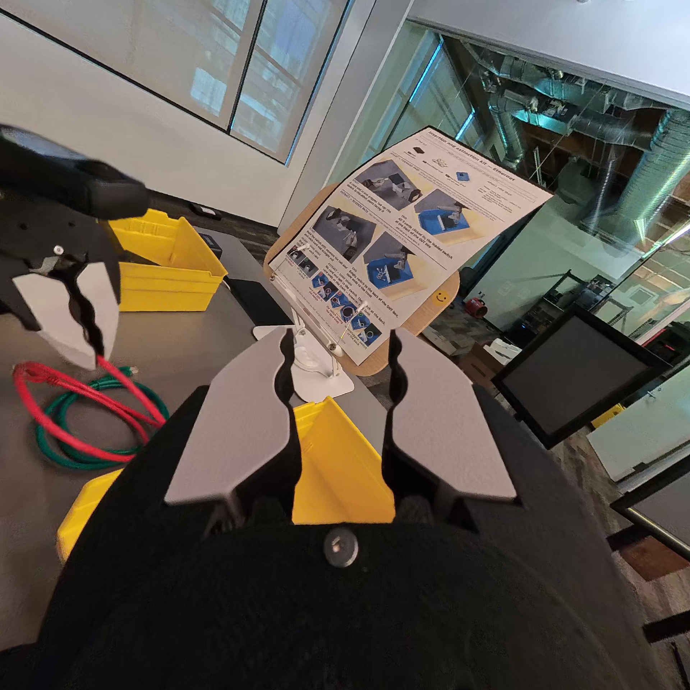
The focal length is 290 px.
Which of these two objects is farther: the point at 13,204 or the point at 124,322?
the point at 124,322

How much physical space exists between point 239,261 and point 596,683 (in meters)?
0.93

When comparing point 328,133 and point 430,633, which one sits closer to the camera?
point 430,633

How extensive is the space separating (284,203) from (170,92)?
4.800 feet

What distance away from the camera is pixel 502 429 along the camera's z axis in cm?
7.7

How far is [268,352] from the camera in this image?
108 millimetres

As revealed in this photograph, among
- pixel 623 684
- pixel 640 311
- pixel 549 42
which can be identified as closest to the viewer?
pixel 623 684

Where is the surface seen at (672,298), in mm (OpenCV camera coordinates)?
(4598, -658, 4063)

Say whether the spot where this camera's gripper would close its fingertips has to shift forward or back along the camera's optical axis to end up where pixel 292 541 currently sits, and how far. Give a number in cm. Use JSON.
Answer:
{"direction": "back", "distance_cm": 9.4}

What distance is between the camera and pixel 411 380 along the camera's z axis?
0.09m

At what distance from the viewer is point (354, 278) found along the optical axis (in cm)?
49.8

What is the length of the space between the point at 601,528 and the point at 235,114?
470.5 cm

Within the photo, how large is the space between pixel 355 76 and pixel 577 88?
209.5 cm

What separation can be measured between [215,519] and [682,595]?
368.8cm

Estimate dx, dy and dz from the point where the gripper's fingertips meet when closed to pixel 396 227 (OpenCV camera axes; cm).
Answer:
(8.9, -19.1, 34.2)

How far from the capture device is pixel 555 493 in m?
0.06

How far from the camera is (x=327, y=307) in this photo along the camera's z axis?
505 millimetres

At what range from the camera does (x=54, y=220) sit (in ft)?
0.71

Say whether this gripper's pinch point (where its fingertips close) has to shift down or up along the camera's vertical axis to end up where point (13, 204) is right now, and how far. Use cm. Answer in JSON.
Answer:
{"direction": "up", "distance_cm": 8.8}

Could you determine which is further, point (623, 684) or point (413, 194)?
point (413, 194)

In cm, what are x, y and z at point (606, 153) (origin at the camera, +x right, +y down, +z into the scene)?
(326.5, -238.5, 361.5)

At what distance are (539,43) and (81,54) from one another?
3197mm

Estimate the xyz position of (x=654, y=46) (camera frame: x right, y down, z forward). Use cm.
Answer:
(192.6, -185.6, 179.8)

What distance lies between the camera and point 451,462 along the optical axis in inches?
2.70

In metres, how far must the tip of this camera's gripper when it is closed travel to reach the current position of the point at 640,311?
6.74

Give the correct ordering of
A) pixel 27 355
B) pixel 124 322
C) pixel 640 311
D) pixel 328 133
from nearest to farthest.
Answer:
pixel 27 355 → pixel 124 322 → pixel 328 133 → pixel 640 311

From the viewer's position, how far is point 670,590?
208.2 cm
